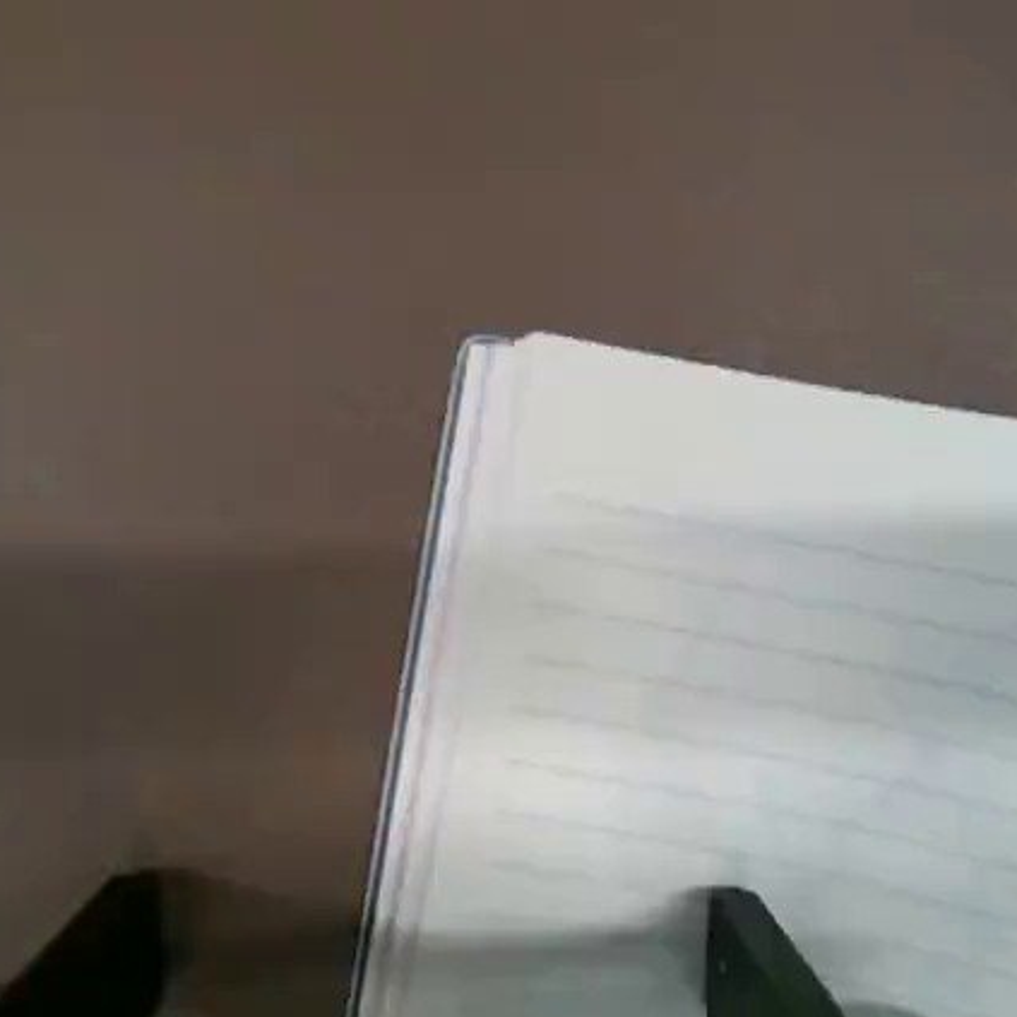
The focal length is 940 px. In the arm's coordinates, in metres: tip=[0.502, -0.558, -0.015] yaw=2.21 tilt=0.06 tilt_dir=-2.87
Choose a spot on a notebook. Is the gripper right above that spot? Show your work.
Notebook: at (895, 667)
Where the gripper would land: (440, 892)
Error right in the image ≈ 0.067 m
Error up in the image ≈ 0.041 m
Image right, in the arm's axes = (cos(yaw), sin(yaw)) = (cos(2.21), sin(2.21)) = (-0.597, 0.803)
Image up, in the arm's axes = (-sin(yaw), cos(yaw)) = (-0.803, -0.597)
Move = error right × image right + error up × image up = 0.067 × (-0.597, 0.803) + 0.041 × (-0.803, -0.597) = (-0.073, 0.029) m
Goal = tip + move = (0.502, -0.558) + (-0.073, 0.029) = (0.429, -0.529) m
Length of the move = √((-0.073)² + 0.029²) = 0.079 m
Lined up (within 0.02 m)? 0.079 ≥ 0.02, so no
